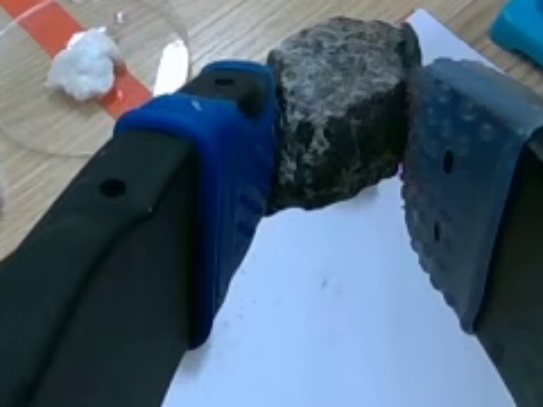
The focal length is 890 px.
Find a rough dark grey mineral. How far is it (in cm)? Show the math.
Location: (340, 75)
Edge pixels: (343, 19), (346, 197)
Size in the image = sqrt((346 - 343)^2 + (197 - 19)^2) = 178 px
True size ≈ 3.0 cm
Distance from the camera = focal length * true size / size in the image = 890 * 3.0 / 178 = 15.0 cm
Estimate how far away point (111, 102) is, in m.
0.375
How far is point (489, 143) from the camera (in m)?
0.116
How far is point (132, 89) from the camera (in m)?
0.379
